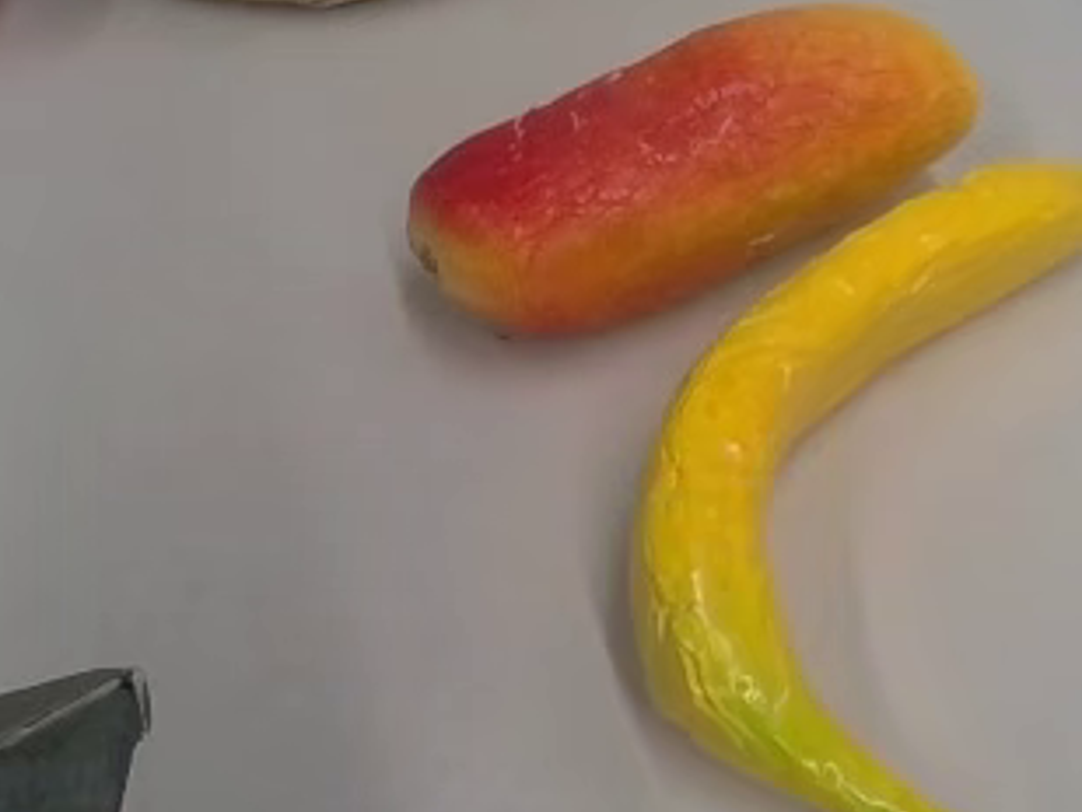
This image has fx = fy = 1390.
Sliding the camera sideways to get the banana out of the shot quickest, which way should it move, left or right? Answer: left
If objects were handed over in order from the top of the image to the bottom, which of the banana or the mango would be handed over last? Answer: the banana
